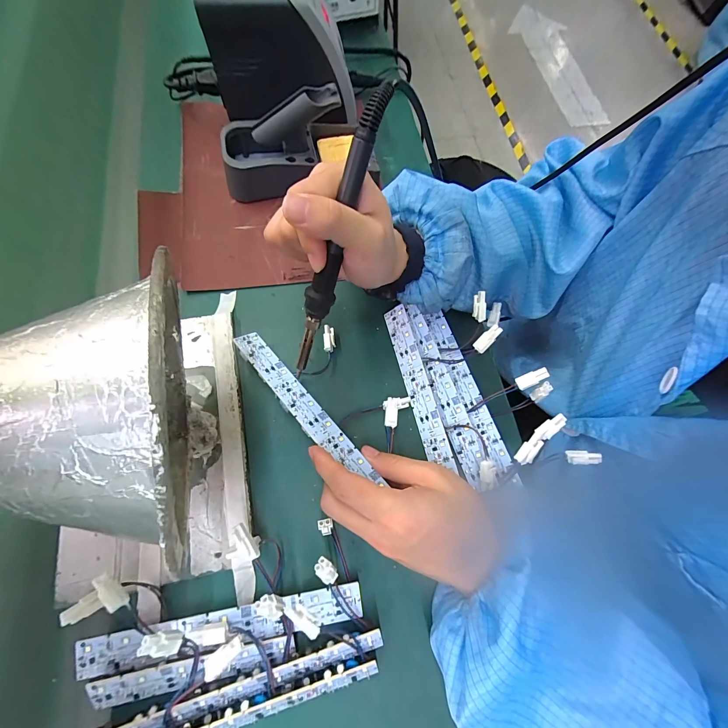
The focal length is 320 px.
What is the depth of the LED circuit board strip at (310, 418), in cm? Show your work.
Edges: (246, 334), (376, 484)
True size parallel to the image plane ≈ 16.9 cm
Size in pixels = sqrt((376 - 246)^2 + (484 - 334)^2) = 198 px
Distance = focal length * true size / size in pixels = 320 * 16.9 / 198 = 27.3 cm
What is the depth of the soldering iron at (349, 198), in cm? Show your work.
Edges: (381, 84), (296, 376)
True size parallel to the image plane ≈ 21.0 cm
Size in pixels = sqrt((381 - 296)^2 + (376 - 84)^2) = 304 px
Distance = focal length * true size / size in pixels = 320 * 21.0 / 304 = 22.1 cm
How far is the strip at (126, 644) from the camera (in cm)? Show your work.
Edges: (75, 662), (361, 599)
True size parallel to the image plane ≈ 20.6 cm
Size in pixels = sqrt((361 - 75)^2 + (662 - 599)^2) = 293 px
Distance = focal length * true size / size in pixels = 320 * 20.6 / 293 = 22.5 cm
